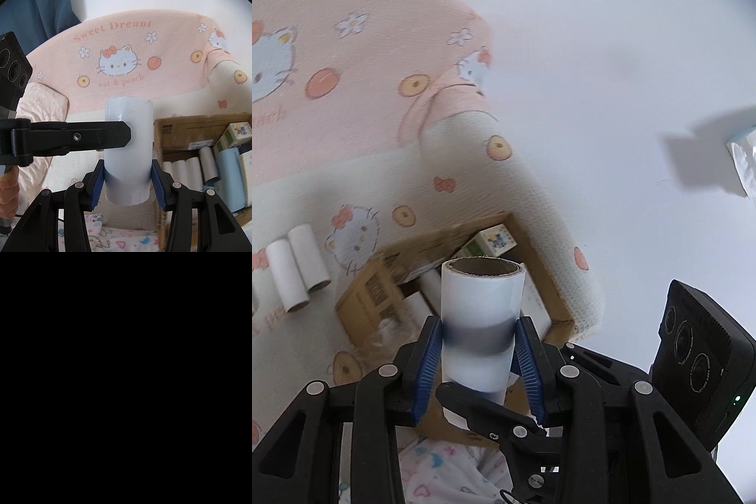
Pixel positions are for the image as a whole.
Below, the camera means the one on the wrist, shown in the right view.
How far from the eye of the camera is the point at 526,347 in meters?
0.10

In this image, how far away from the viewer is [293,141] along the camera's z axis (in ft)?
1.05

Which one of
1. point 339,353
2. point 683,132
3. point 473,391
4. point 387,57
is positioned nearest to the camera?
point 473,391

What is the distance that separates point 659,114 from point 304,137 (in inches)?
31.71

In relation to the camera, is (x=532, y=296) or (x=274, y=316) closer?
(x=274, y=316)

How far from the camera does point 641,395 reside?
6.5 cm

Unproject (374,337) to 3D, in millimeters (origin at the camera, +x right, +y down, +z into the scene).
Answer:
(-147, 98, 251)

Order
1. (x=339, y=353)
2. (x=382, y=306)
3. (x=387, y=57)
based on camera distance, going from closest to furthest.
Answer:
(x=382, y=306) < (x=339, y=353) < (x=387, y=57)

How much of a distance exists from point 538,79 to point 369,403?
2.193ft

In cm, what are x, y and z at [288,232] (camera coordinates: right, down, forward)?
(-35.1, -3.6, 30.0)

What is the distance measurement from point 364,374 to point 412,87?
58.2 centimetres

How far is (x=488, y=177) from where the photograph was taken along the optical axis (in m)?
0.48

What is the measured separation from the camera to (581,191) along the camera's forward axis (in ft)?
1.83

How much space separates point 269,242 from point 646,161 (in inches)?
30.97

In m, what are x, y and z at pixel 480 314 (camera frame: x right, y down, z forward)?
(-0.010, 0.028, 0.110)

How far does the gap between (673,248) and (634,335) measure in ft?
0.82

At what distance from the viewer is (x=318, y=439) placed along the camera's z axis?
40mm

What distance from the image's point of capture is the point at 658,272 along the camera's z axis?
0.56 metres

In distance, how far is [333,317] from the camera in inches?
12.29

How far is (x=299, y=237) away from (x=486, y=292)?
34.8cm

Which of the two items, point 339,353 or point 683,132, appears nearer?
point 339,353

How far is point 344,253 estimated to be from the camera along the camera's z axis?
0.38 m

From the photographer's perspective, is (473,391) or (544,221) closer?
(473,391)
